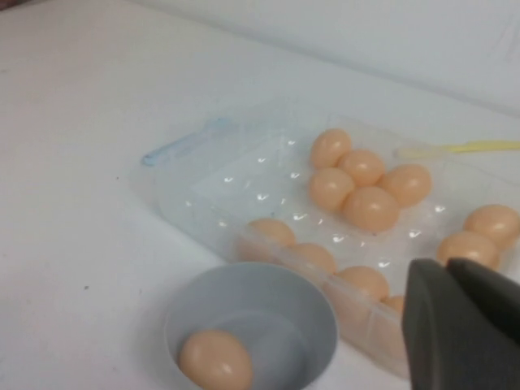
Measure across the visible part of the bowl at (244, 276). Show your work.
Physical size ≈ 12.3 cm
Opposite edges: (171, 299), (335, 349)
Size in pixels = √((335 - 171)² + (349 - 299)²) = 171 px
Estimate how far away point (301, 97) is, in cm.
71.4
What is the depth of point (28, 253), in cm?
46.3
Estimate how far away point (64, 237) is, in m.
0.479
